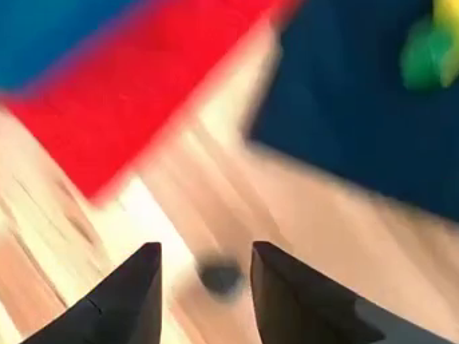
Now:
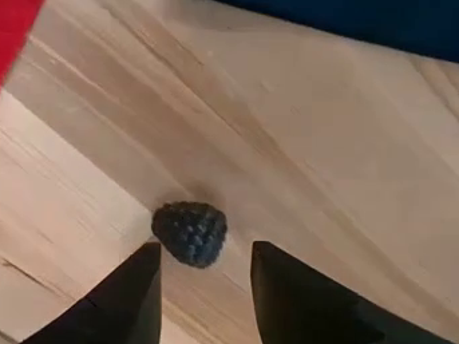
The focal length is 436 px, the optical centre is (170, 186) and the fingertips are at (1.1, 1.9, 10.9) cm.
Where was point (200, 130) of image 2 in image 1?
[240, 220]
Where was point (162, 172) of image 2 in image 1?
[212, 241]
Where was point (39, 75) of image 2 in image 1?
[162, 175]
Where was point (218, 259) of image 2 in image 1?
[235, 307]
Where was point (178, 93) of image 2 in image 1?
[233, 198]
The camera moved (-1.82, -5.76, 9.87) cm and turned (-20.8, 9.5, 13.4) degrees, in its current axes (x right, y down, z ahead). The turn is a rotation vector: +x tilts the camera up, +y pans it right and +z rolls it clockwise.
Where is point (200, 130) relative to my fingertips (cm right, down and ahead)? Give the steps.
Same point in image 1: (240, 220)
Lens distortion: small
With the camera's turn undone = (240, 220) rotated by (20.8, -9.5, -13.4) degrees = (155, 51)
Shift in y = 51 - 130 = -79 px
Pixels from centre = 51 - 186 = -135 px
Depth = (focal length · move down - pixels from centre · move ahead) / shift = (436 · (-5.76) - (-135) · 9.87) / (-79) = (-2511.36 - (-1332.45)) / (-79) = -1178.91 / (-79) = 14.9 cm
Right of the camera = (x - centre x) · depth / focal length = (200 - 170) · 14.9 / 436 = 1.0 cm
Down from the camera = (y - centre y) · depth / focal length = (130 - 186) · 14.9 / 436 = -1.9 cm
From the fingertips = (right, down, depth) - fingertips = (1.0, -1.9, 14.9) - (1.1, 1.9, 10.9) = (-0.1, -3.8, 4.0) cm
Is that point where the fingertips would close? no
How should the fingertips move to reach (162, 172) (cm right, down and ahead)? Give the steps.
Same point in image 1: (212, 241)
Lens distortion: small
With the camera's turn undone = (212, 241) rotated by (20.8, -9.5, -13.4) degrees = (132, 79)
Shift in y = 79 - 172 = -93 px
Pixels from centre = 79 - 186 = -107 px
Depth = (focal length · move down - pixels from centre · move ahead) / shift = (436 · (-5.76) - (-107) · 9.87) / (-93) = (-2511.36 - (-1056.09)) / (-93) = -1455.27 / (-93) = 15.6 cm
Right of the camera = (x - centre x) · depth / focal length = (162 - 170) · 15.6 / 436 = -0.3 cm
Down from the camera = (y - centre y) · depth / focal length = (172 - 186) · 15.6 / 436 = -0.5 cm
From the fingertips = (right, down, depth) - fingertips = (-0.3, -0.5, 15.6) - (1.1, 1.9, 10.9) = (-1.4, -2.4, 4.7) cm
Is that point where the fingertips would close? no
